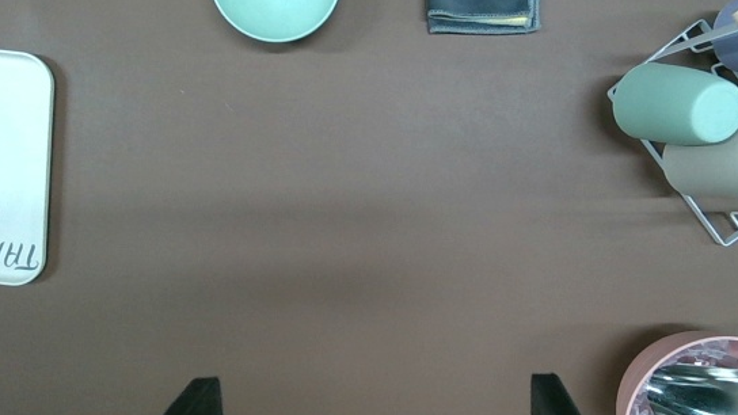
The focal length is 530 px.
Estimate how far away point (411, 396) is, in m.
0.621
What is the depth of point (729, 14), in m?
0.506
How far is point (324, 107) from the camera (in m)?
0.593
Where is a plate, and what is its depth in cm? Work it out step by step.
Position in the image: (12, 82)
Edges: (14, 52), (14, 284)
Size in the image = 284 − 52 = 232 px
Physical size ≈ 26.5 cm
Depth = focal length × physical size / size in the image = 530 × 26.5 / 232 = 60.5 cm
